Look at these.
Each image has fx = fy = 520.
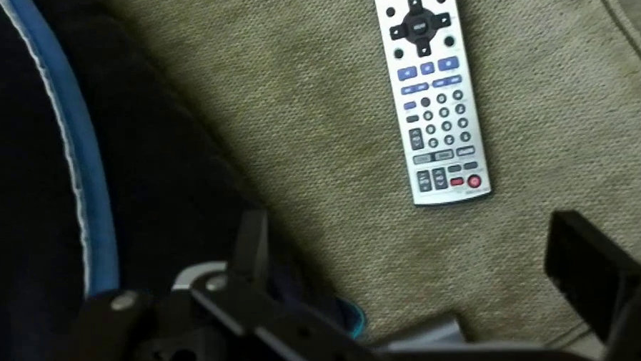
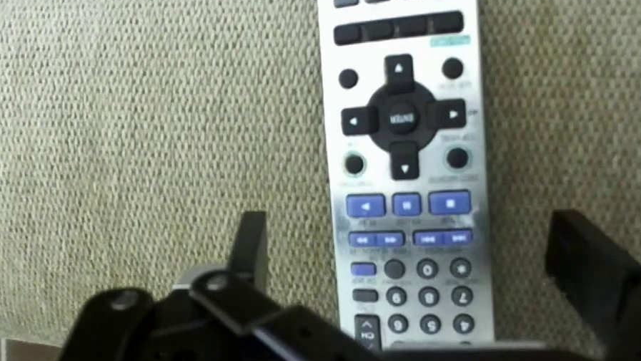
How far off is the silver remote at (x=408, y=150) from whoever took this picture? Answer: 6.9 inches
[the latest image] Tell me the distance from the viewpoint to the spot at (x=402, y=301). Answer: 7.2 inches
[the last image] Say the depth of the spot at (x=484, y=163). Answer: 6.7 inches
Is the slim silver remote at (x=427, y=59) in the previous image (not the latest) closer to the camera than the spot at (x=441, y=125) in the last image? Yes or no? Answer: no
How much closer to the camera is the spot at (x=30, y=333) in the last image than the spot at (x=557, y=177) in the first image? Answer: 2.6 inches
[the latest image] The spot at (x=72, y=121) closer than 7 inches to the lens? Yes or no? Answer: no
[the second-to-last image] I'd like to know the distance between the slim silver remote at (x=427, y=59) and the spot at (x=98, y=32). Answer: 8.3 inches
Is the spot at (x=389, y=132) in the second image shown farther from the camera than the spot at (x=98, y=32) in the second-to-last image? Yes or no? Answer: no
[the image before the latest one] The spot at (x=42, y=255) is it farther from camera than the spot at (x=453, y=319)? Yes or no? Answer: no
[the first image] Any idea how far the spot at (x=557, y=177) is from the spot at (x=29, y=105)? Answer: 12.2 inches
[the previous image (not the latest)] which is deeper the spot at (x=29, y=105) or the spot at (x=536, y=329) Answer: the spot at (x=536, y=329)
